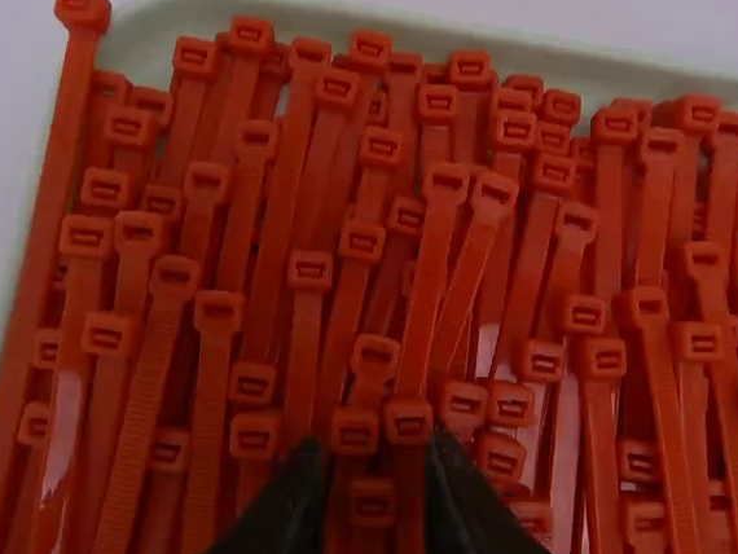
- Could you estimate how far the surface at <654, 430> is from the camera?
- 10.4 centimeters
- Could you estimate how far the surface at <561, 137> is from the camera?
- 11.7 centimeters
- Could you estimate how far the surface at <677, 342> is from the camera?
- 10.2 centimeters
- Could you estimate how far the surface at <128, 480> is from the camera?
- 9.4 centimeters
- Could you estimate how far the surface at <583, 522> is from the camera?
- 10.1 centimeters
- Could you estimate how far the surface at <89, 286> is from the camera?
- 10.0 centimeters
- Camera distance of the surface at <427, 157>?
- 11.3 centimeters
